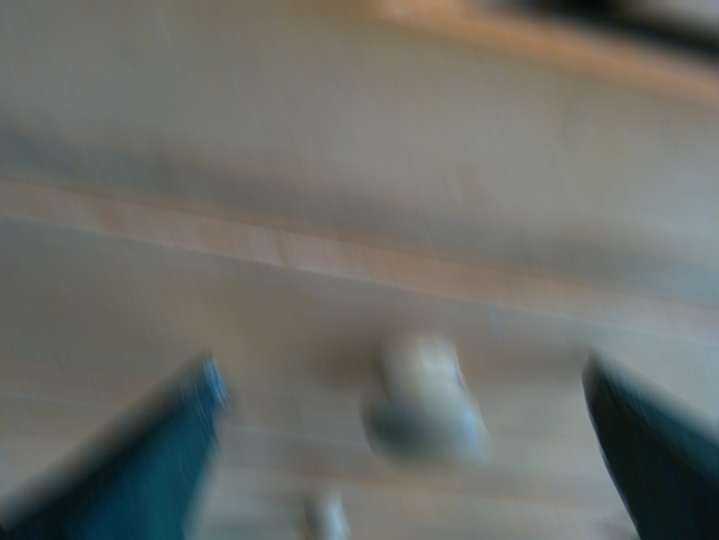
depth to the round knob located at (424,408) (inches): 3.4
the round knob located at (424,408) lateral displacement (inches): 0.2 right
